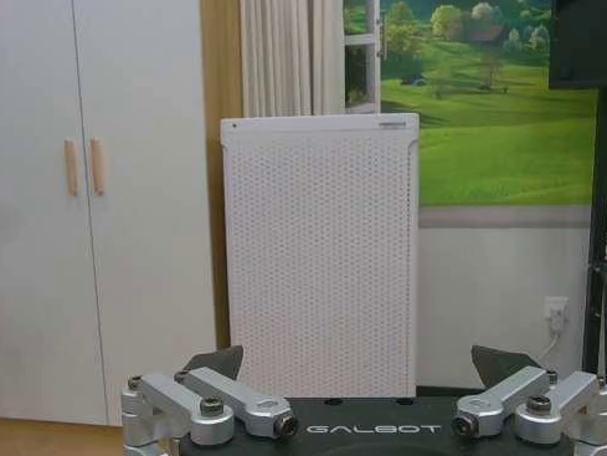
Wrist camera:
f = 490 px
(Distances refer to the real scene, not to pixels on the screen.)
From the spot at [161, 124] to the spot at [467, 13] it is 1.12 m.
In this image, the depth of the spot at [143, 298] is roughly 1.56 m.
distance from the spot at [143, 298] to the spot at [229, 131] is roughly 0.60 m
